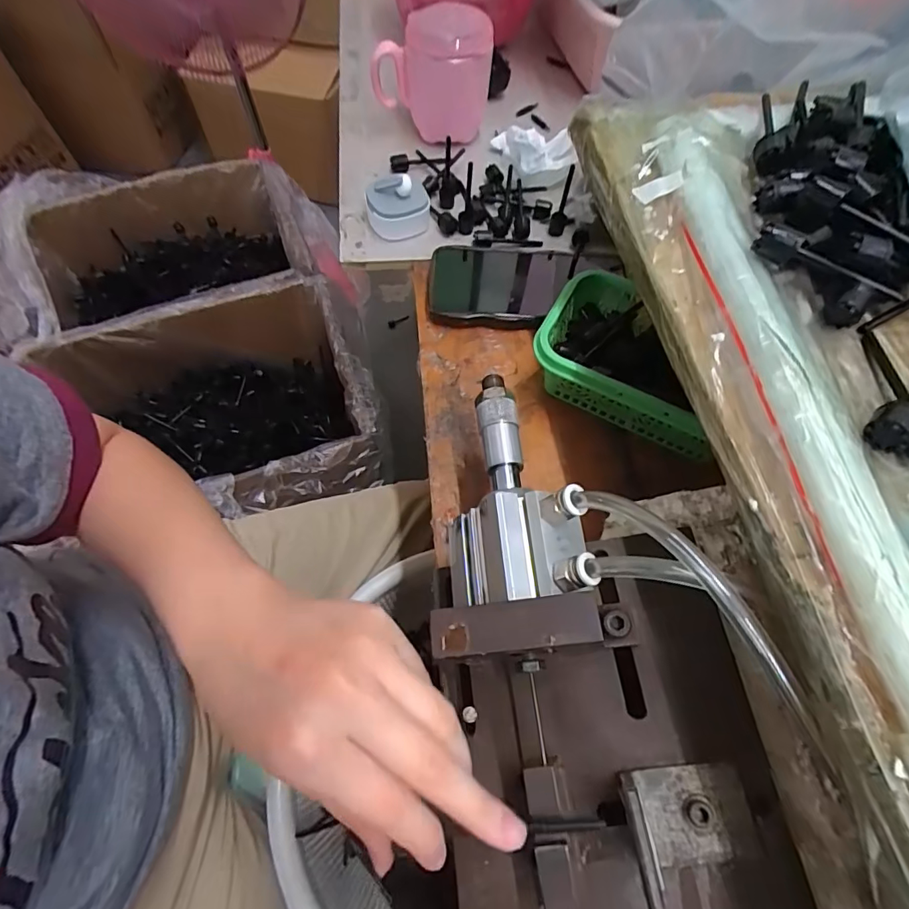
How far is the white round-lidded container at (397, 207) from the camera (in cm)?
43.0
